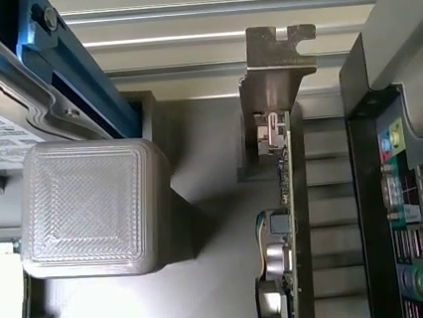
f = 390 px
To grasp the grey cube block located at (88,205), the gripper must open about 3.0 cm.
